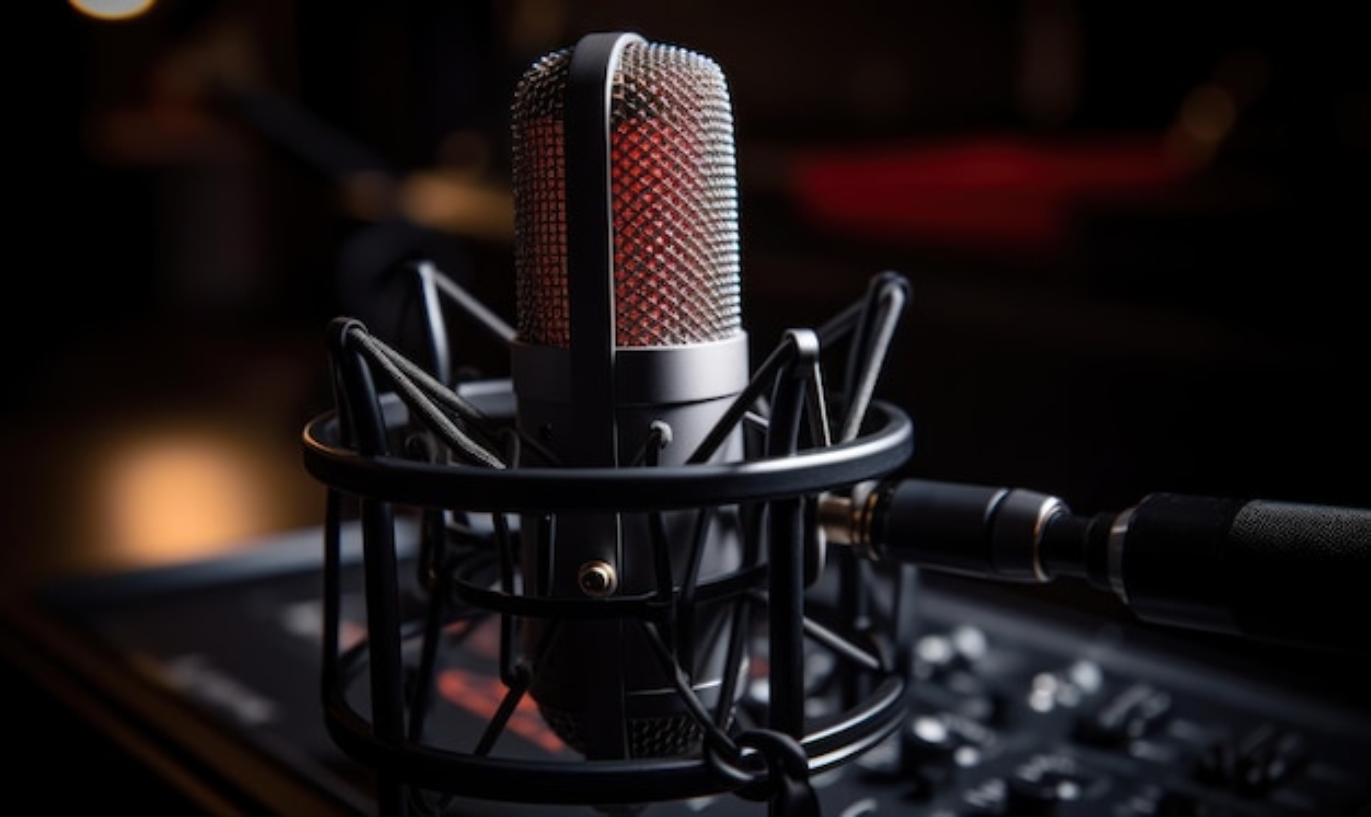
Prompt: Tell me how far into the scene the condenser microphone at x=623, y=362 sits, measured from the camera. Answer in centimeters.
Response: 52.8 centimeters.

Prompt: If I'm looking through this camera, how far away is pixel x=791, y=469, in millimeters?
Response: 482 millimeters.

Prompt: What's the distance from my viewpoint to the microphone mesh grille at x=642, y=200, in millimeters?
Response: 528 millimeters.

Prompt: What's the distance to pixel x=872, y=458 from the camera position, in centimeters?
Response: 50.0 centimeters.

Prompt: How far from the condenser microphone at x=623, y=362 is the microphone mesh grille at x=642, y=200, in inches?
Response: 1.5 inches.

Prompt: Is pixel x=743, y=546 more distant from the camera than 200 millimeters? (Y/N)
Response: Y.

